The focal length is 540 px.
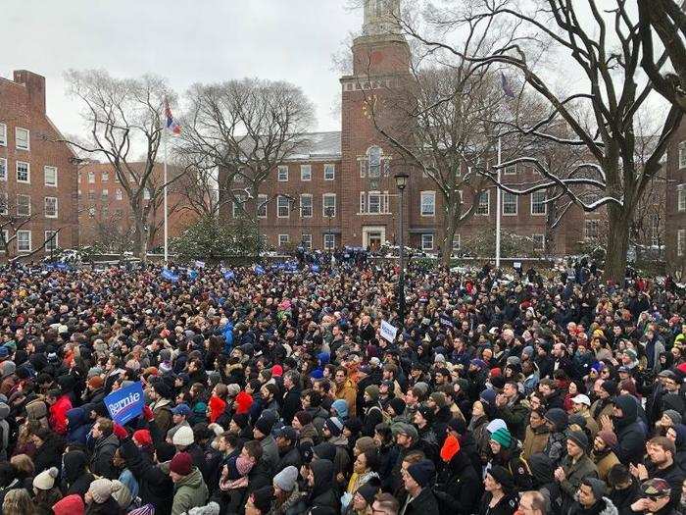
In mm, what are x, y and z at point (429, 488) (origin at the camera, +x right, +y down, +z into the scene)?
(761, 2020, 4734)

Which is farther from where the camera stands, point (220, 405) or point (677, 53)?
point (677, 53)

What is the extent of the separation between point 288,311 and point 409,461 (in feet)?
35.2

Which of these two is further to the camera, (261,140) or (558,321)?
(261,140)

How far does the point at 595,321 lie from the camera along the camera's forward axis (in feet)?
42.9

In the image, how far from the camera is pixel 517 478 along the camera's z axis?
4859 mm

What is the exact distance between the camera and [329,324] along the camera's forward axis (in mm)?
12758

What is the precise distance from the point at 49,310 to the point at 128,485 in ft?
39.4

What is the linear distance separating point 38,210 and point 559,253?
44.3m

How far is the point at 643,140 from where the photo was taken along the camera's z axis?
3291cm

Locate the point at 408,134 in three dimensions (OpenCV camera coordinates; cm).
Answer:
(429, -806, 3553)

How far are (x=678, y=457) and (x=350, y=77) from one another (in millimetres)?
47579

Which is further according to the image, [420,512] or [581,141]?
[581,141]

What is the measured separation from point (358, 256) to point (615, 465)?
2966cm

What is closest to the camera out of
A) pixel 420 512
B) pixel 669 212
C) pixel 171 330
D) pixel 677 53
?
pixel 420 512

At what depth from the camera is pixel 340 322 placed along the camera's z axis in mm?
13383

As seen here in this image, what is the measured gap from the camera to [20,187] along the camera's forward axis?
43406mm

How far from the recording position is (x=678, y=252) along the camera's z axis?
3152 cm

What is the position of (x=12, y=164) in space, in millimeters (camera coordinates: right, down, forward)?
(-26311, -7406, 42938)

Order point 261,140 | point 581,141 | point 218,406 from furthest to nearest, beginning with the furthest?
point 261,140 > point 581,141 > point 218,406

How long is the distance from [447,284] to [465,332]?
26.6 feet

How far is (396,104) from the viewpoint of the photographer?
3297cm

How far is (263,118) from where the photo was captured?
49.7 metres
